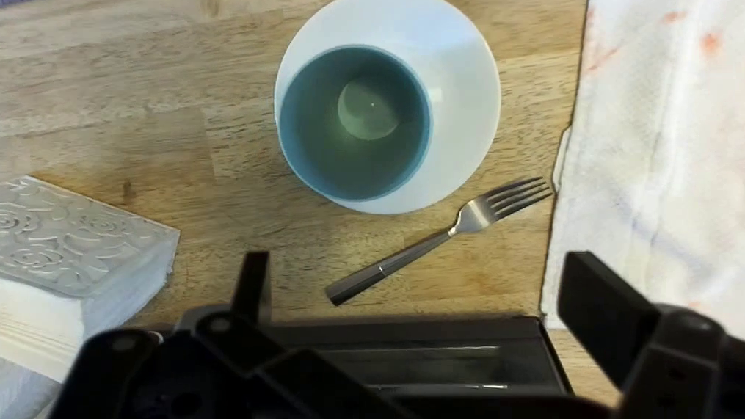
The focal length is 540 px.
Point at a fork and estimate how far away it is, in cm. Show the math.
Pixel: (401, 260)
Edges: (326, 293), (545, 180)
Span in the image = sqrt((545 - 326)^2 + (293 - 180)^2) = 246 px
Real span: about 20.6 cm
Depth = focal length * real span / span in the image = 540 * 20.6 / 246 = 45.2 cm
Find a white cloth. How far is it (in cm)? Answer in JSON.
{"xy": [664, 157], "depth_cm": 40.2}
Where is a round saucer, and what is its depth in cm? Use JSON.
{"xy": [465, 99], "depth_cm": 41.2}
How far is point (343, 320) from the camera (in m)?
0.484
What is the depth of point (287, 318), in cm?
49.3
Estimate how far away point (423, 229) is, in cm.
45.2
